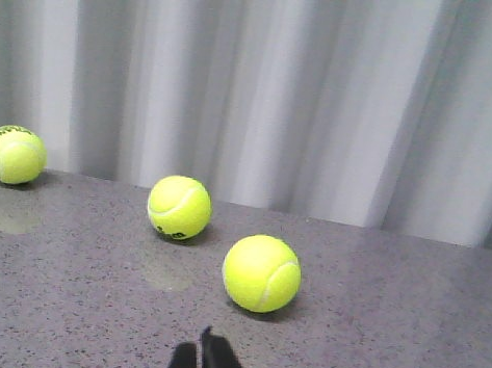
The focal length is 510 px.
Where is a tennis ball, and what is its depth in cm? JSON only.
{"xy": [260, 267], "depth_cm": 41.6}
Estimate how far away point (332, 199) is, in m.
0.682
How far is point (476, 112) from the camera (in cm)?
62.0
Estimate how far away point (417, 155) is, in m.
0.662
